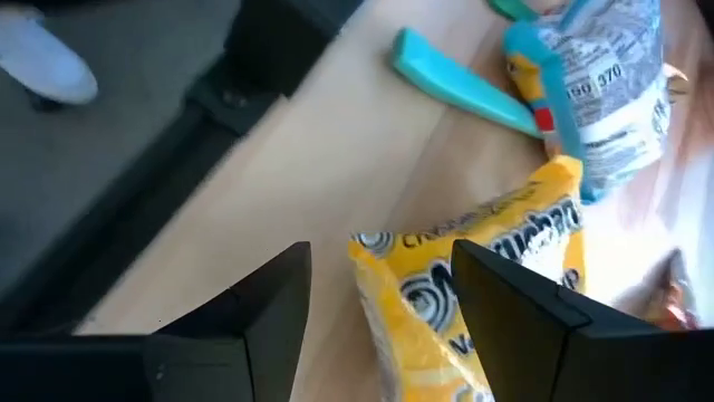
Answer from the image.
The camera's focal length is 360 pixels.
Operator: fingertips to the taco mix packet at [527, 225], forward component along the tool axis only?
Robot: 3.2 cm
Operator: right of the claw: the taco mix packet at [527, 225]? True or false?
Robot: true
